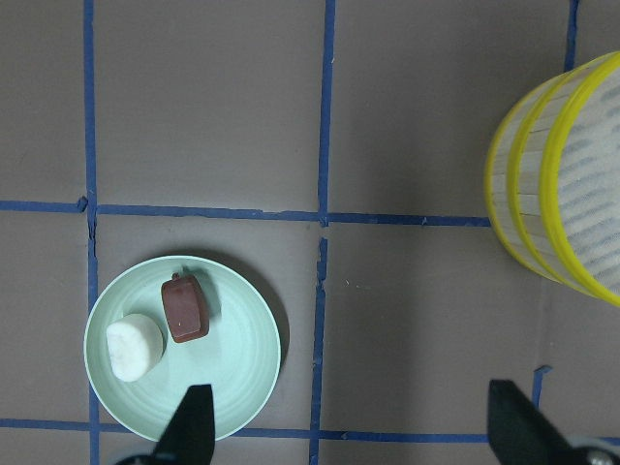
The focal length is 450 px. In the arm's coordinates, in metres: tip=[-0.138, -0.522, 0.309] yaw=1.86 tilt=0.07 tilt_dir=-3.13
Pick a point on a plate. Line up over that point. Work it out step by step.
Plate: pixel (235, 358)
Going straight down, the gripper lands at: (321, 273)
Offset right in the image ≈ -0.095 m
Offset up in the image ≈ -0.090 m
Image right, in the arm's axes = (cos(yaw), sin(yaw)) = (cos(1.86), sin(1.86)) = (-0.285, 0.958)
Image up, in the arm's axes = (-sin(yaw), cos(yaw)) = (-0.958, -0.285)
Move = offset right · image right + offset up · image up = -0.095 · (-0.285, 0.958) + (-0.090) · (-0.958, -0.285) = (0.113, -0.065) m
Goal = tip + move = (-0.138, -0.522) + (0.113, -0.065) = (-0.025, -0.587) m
Length of the move = √(0.113² + (-0.065)²) = 0.130 m
Lined up to begin with (within 0.02 m)? 0.130 ≥ 0.02, so no
